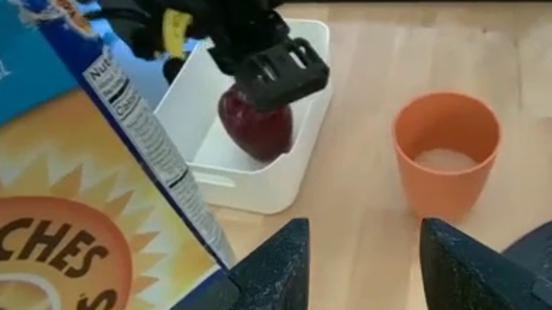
how far apart pixel (26,230) and pixel (155,205)
A) 11.3 cm
B) 5.9 cm
C) 40.5 cm
D) 21.4 cm
B) 5.9 cm

closer one? pixel (185,19) / pixel (55,99)
A) pixel (55,99)
B) pixel (185,19)
A) pixel (55,99)

Estimate the camera's range to pixel (169,281).
A) 26.4 cm
B) 38.4 cm
A) 26.4 cm

